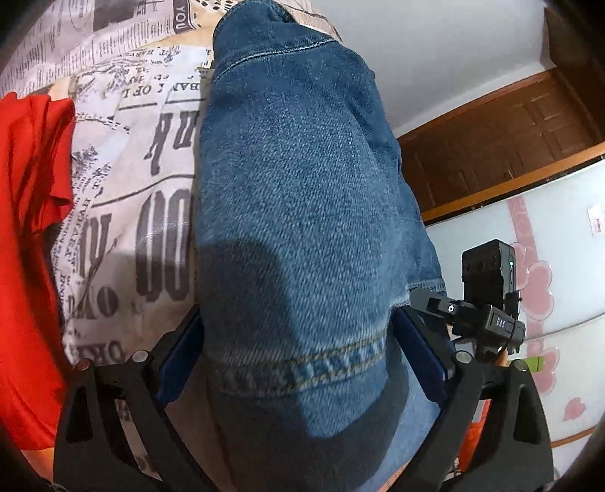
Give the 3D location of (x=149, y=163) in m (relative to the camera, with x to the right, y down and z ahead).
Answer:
(-0.095, -0.050, 0.114)

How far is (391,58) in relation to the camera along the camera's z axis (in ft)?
3.46

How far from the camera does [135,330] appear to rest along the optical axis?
8.8 centimetres

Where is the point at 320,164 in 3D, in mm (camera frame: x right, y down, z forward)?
(7, -32, 90)

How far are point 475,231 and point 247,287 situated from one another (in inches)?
47.45

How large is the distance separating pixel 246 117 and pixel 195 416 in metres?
0.15

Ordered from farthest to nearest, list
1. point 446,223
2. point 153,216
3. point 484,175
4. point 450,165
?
1. point 450,165
2. point 484,175
3. point 446,223
4. point 153,216

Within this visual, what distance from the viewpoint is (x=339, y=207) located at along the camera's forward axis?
8.7 centimetres

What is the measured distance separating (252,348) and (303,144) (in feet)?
0.27

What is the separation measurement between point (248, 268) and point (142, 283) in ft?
0.21

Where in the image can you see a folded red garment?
(26, 235)

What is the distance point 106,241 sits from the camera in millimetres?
93

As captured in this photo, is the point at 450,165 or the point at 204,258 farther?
the point at 450,165

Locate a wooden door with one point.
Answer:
(498, 136)

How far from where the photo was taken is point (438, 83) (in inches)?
48.81

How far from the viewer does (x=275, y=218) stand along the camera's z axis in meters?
0.08

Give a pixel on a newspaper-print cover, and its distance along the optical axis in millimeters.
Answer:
(144, 159), 114 millimeters

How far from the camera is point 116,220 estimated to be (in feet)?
0.32

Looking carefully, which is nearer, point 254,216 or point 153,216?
point 254,216

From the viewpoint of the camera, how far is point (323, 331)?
0.249ft
